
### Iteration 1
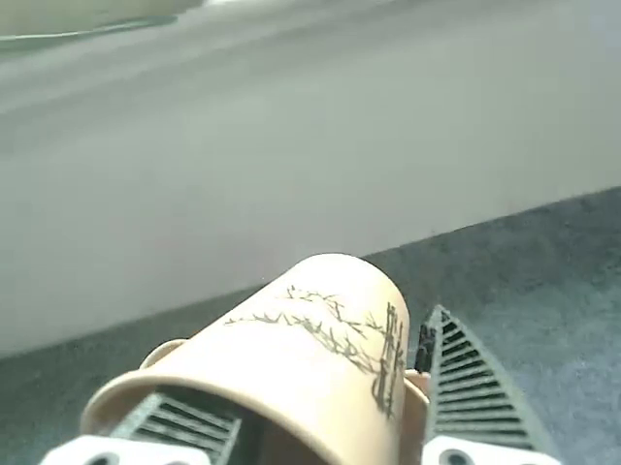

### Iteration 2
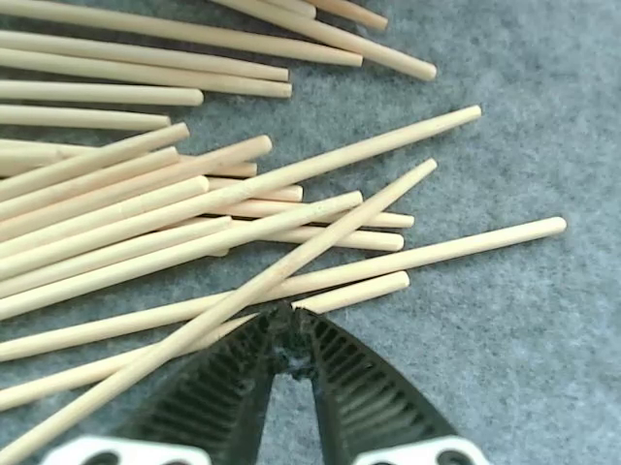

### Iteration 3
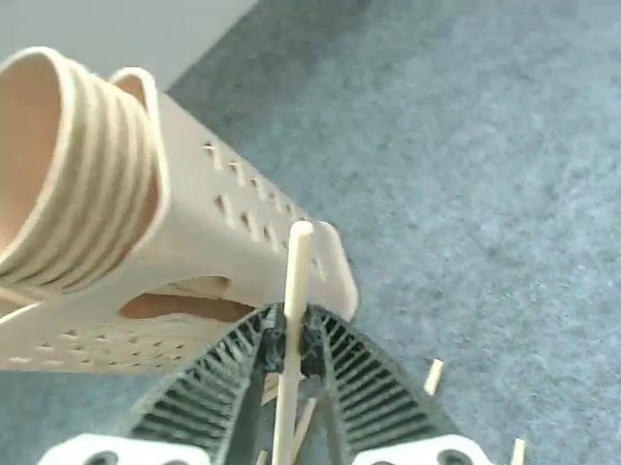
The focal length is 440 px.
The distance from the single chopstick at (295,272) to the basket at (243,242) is 2 inches.
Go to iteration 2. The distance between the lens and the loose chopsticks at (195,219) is 5 inches.
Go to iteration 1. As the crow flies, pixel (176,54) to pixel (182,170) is 4 inches.
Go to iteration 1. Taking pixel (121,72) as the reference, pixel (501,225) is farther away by 6 inches.
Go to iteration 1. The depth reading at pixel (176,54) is 12 inches.
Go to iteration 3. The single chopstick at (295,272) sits 5 inches from the camera.
